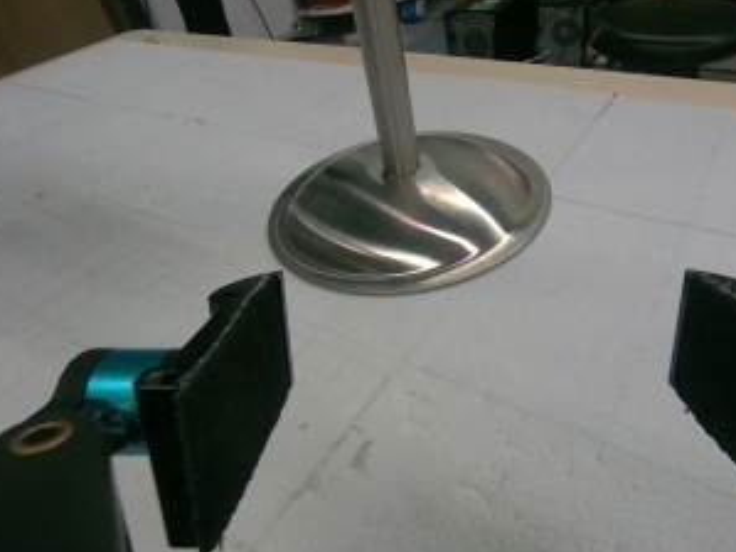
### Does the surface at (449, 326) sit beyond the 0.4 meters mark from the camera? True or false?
False.

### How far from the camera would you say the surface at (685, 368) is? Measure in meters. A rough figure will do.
Roughly 0.09 meters.

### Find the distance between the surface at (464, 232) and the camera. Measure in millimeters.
Roughly 239 millimeters.

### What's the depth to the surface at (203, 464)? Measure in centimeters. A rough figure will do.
Roughly 7 centimeters.

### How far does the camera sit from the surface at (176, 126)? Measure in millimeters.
Roughly 420 millimeters.

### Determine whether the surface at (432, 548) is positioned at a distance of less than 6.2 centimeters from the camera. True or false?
False.

